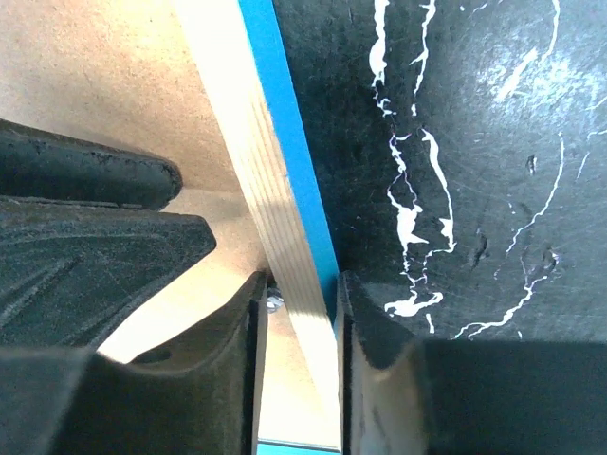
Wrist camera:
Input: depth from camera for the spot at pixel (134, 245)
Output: roughly 9.9 centimeters
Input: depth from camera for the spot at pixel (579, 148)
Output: roughly 10.4 centimeters
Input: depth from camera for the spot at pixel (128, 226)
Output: roughly 9.5 centimeters
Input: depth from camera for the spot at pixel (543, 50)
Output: roughly 9.3 centimeters
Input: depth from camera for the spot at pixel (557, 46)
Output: roughly 9.2 centimeters
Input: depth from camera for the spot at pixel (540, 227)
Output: roughly 12.1 centimeters
